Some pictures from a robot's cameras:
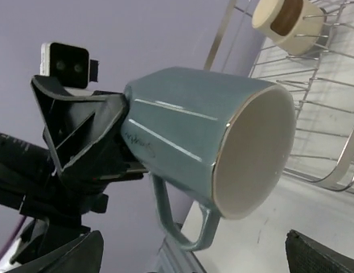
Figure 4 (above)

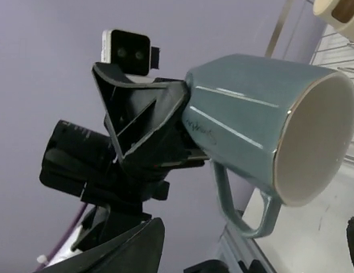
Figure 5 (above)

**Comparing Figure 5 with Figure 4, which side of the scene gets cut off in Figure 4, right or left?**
left

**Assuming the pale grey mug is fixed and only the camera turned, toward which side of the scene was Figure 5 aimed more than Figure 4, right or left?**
left

